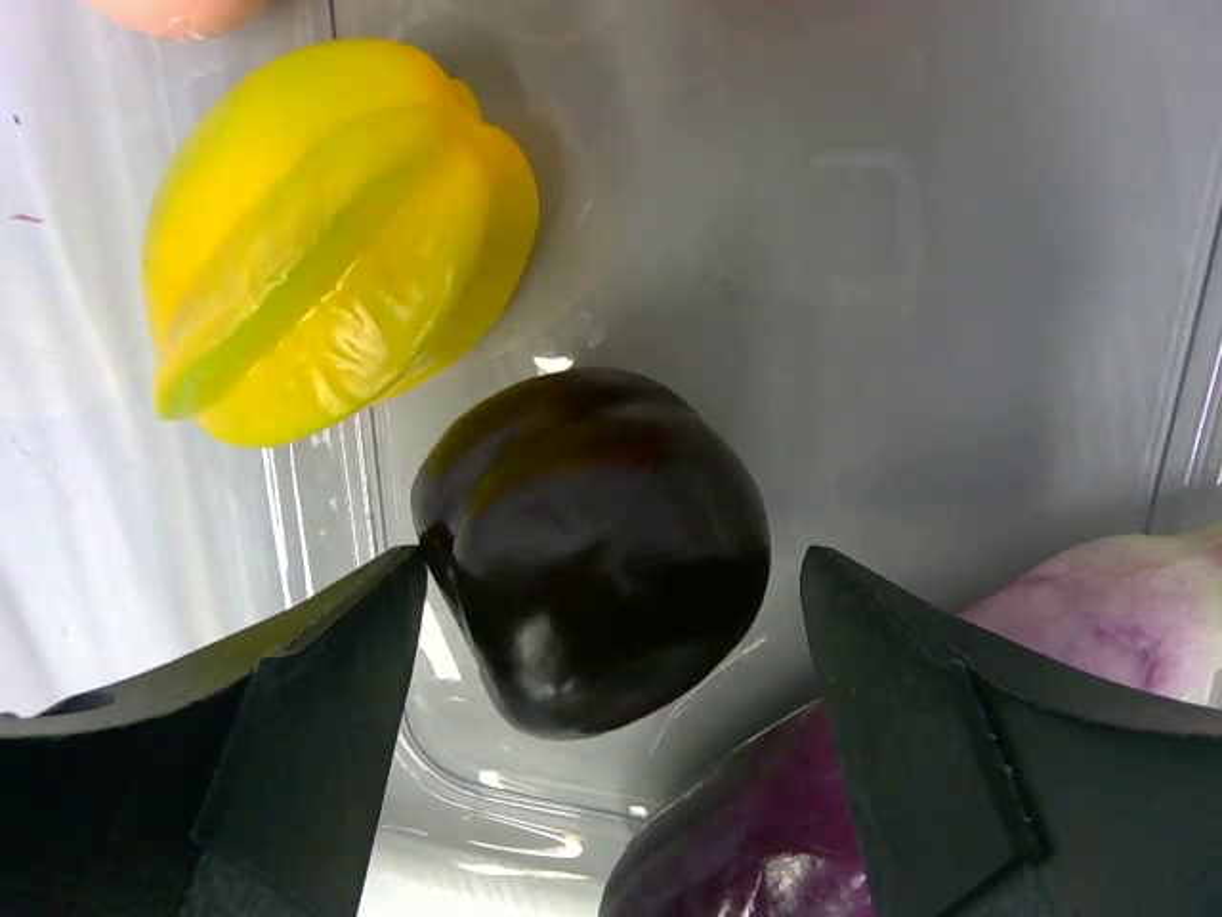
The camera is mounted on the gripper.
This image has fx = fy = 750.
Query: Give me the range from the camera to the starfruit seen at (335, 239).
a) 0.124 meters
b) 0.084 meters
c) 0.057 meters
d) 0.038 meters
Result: a)
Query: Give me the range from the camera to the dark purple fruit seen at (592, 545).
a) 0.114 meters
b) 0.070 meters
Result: a)
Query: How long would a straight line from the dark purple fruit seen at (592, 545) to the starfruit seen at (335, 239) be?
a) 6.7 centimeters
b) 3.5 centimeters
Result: a)
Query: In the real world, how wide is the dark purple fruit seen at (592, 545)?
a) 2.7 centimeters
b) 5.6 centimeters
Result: b)
